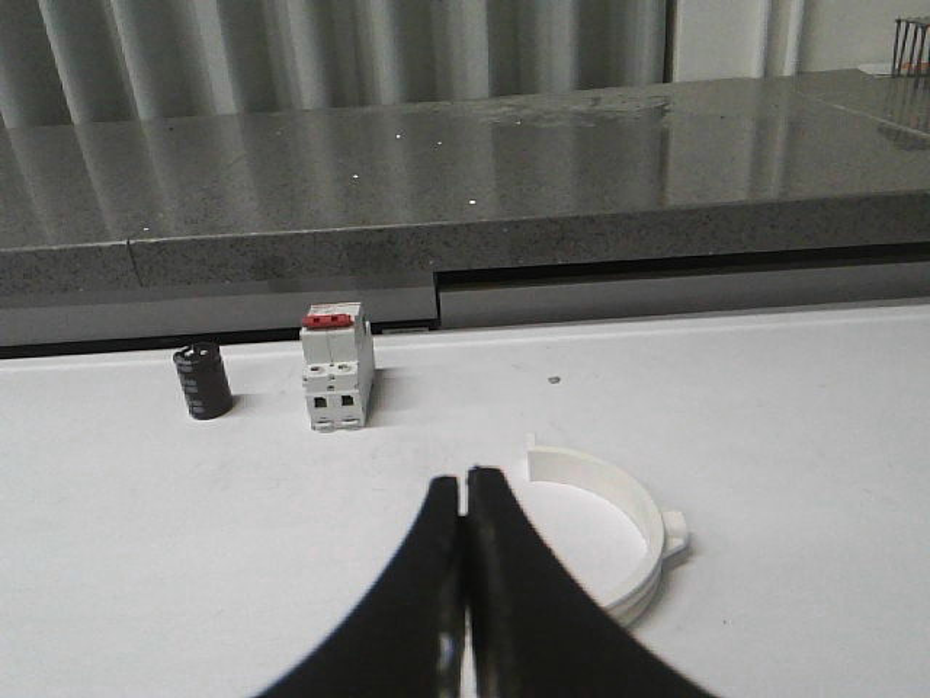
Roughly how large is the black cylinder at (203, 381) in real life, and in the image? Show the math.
Actual size ≈ 5.3 cm
Edge pixels: (193, 343), (213, 418)
Size in pixels = √((213 − 193)² + (418 − 343)²) = 78 px
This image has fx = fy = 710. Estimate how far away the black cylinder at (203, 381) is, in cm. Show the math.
Distance = focal length × actual size / size in pixels = 710 × 5.3 / 78 = 48.2 cm
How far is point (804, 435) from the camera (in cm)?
43.1
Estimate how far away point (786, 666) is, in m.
0.293
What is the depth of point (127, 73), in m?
1.067
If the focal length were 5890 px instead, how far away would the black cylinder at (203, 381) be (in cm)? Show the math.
Distance = focal length × actual size / size in pixels = 5890 × 5.3 / 78 = 400.2 cm
